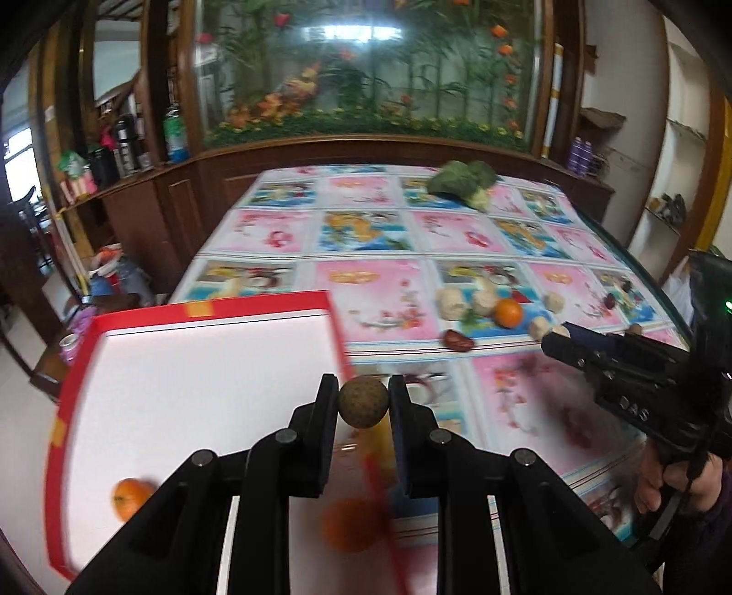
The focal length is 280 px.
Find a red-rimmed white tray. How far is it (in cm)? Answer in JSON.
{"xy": [164, 383], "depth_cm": 18.7}
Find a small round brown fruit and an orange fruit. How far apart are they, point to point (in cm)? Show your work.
Small round brown fruit: at (362, 397), depth ≈ 11.0 cm
Orange fruit: at (509, 312), depth ≈ 24.4 cm
Offset across the image ≈ 14.3 cm
Depth offset = 24.4 - 11.0 = 13.4 cm
Total distance = √(offset across the image² + depth offset²) = √(14.3² + 13.4²) = 19.6 cm
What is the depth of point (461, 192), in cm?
46.1
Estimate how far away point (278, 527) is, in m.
0.04
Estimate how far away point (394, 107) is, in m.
1.08
